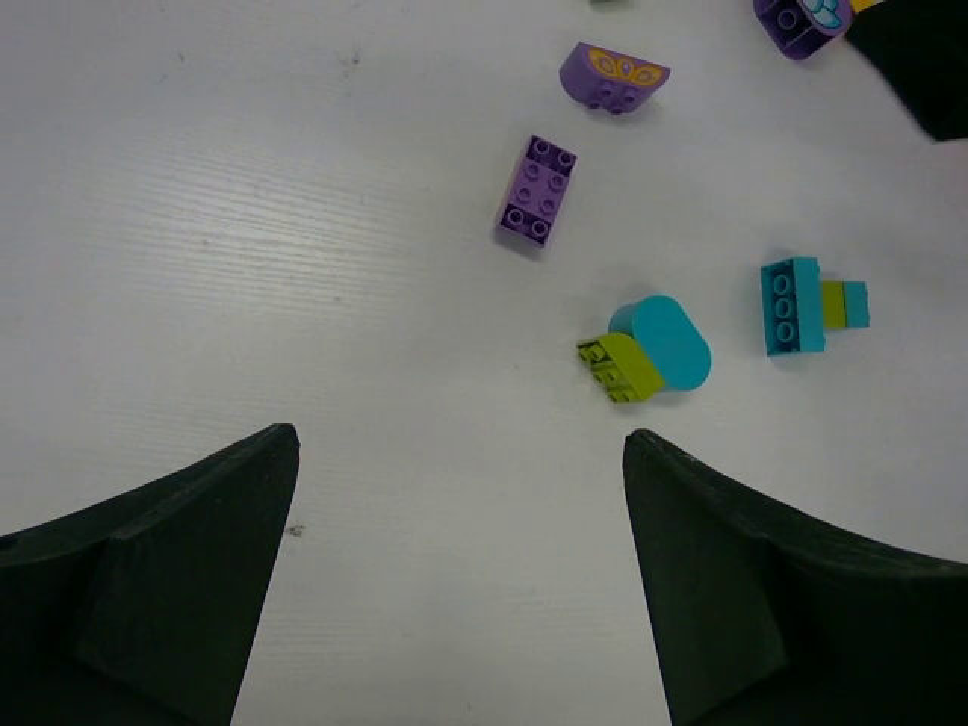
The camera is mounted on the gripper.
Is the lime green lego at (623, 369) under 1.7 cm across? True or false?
false
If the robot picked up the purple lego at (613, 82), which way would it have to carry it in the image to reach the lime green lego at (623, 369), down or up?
down
